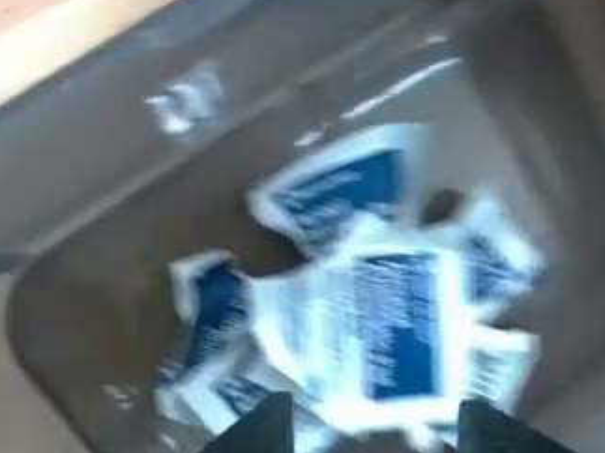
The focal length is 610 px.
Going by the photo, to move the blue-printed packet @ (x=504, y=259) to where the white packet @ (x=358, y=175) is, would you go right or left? left
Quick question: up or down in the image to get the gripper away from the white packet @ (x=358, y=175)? down
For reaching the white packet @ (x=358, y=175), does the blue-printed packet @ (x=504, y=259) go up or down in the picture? up
